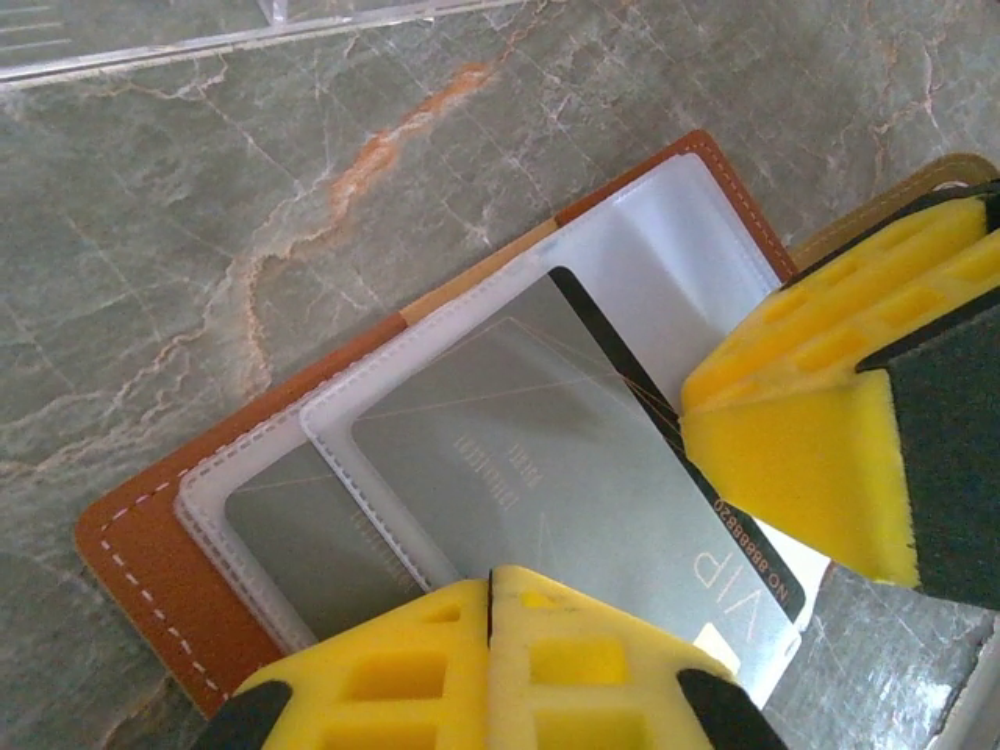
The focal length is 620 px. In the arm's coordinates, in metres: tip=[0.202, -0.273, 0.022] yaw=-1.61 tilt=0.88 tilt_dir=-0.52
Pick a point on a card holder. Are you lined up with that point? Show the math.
Card holder: at (138, 539)
Going straight down, the gripper lands at: (463, 600)
Error right in the image ≈ -0.050 m
Error up in the image ≈ 0.009 m
Image right, in the arm's axes = (cos(yaw), sin(yaw)) = (cos(-1.61), sin(-1.61)) = (-0.039, -0.999)
Image up, in the arm's axes = (-sin(yaw), cos(yaw)) = (0.999, -0.039)
Move = error right × image right + error up × image up = -0.050 × (-0.039, -0.999) + 0.009 × (0.999, -0.039) = (0.011, 0.050) m
Target = tip + move = (0.202, -0.273) + (0.011, 0.050) = (0.213, -0.223) m
Distance to move = √(0.011² + 0.050²) = 0.051 m
Lined up (within 0.02 m)? 0.051 ≥ 0.02, so no
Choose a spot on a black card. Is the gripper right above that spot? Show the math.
Black card: at (733, 567)
Going straight down, the gripper lands at: (463, 600)
Error right in the image ≈ 0.054 m
Error up in the image ≈ 0.005 m
Image right, in the arm's axes = (cos(yaw), sin(yaw)) = (cos(-1.61), sin(-1.61)) = (-0.039, -0.999)
Image up, in the arm's axes = (-sin(yaw), cos(yaw)) = (0.999, -0.039)
Move = error right × image right + error up × image up = 0.054 × (-0.039, -0.999) + 0.005 × (0.999, -0.039) = (0.003, -0.054) m
Target = tip + move = (0.202, -0.273) + (0.003, -0.054) = (0.205, -0.327) m
Distance to move = √(0.003² + (-0.054)²) = 0.054 m
Lined up (within 0.02 m)? 0.054 ≥ 0.02, so no
